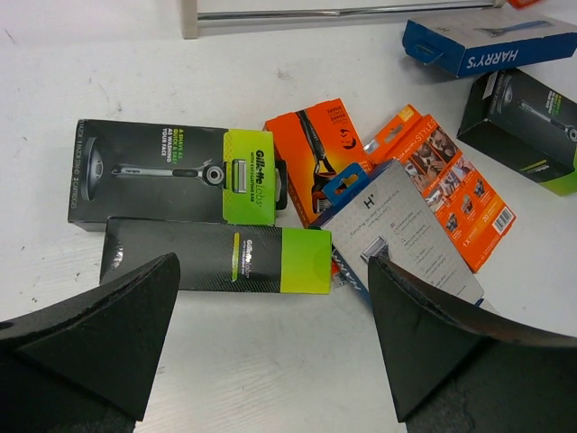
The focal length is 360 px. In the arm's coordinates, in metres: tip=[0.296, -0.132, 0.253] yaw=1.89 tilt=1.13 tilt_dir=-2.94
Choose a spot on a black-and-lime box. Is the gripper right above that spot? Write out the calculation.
Black-and-lime box: at (225, 257)
Where the gripper would land: (241, 281)
Gap right in the picture ≈ -0.013 m
Gap up in the picture ≈ 0.019 m
Picture right, in the arm's axes = (cos(yaw), sin(yaw)) = (cos(1.89), sin(1.89)) = (-0.314, 0.949)
Picture up, in the arm's axes = (-sin(yaw), cos(yaw)) = (-0.949, -0.314)
Move = gap right × picture right + gap up × picture up = -0.013 × (-0.314, 0.949) + 0.019 × (-0.949, -0.314) = (-0.014, -0.018) m
New position = tip + move = (0.296, -0.132) + (-0.014, -0.018) = (0.282, -0.150) m
Length of the move = √((-0.014)² + (-0.018)²) = 0.023 m
Lined up (within 0.02 m)? 0.023 ≥ 0.02, so no
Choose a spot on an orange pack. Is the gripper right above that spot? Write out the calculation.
Orange pack: at (475, 218)
Where the gripper would land: (241, 281)
Gap right in the picture ≈ 0.284 m
Gap up in the picture ≈ 0.084 m
Picture right, in the arm's axes = (cos(yaw), sin(yaw)) = (cos(1.89), sin(1.89)) = (-0.314, 0.949)
Picture up, in the arm's axes = (-sin(yaw), cos(yaw)) = (-0.949, -0.314)
Move = gap right × picture right + gap up × picture up = 0.284 × (-0.314, 0.949) + 0.084 × (-0.949, -0.314) = (-0.169, 0.243) m
New position = tip + move = (0.296, -0.132) + (-0.169, 0.243) = (0.127, 0.111) m
Length of the move = √((-0.169)² + 0.243²) = 0.296 m
Lined up (within 0.02 m)? 0.296 ≥ 0.02, so no
